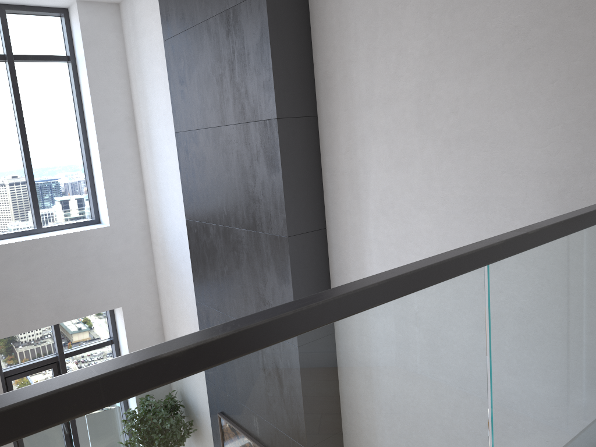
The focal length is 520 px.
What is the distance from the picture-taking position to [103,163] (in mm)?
5686

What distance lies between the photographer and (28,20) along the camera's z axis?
5547 millimetres

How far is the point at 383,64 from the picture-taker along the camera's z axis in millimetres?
2802

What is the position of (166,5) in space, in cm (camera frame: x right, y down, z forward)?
(-103, -171, 404)

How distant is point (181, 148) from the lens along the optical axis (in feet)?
14.0

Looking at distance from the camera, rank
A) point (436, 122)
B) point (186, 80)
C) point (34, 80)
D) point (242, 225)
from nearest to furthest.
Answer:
1. point (436, 122)
2. point (242, 225)
3. point (186, 80)
4. point (34, 80)

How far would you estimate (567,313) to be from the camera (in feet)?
5.30

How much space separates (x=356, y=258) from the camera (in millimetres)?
3247

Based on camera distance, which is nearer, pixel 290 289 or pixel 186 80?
pixel 290 289

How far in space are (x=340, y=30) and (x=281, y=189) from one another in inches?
39.3

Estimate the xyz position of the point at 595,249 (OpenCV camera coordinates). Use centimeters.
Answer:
(98, 9, 170)

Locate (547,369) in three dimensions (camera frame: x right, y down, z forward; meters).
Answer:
(0.76, 0.44, 1.57)

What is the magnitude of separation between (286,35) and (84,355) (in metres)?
4.80

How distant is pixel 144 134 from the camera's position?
5.71 meters

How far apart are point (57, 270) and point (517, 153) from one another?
484cm

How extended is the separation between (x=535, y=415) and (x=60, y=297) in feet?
16.9

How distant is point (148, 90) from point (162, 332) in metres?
2.85

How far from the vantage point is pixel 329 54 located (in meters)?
3.13

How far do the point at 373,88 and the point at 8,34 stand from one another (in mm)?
4375

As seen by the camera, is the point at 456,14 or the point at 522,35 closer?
the point at 522,35

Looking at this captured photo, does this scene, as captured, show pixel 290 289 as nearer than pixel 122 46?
Yes

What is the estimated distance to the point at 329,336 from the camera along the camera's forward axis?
1017 millimetres

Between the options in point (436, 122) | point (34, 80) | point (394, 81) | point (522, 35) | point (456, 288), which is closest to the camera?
point (456, 288)
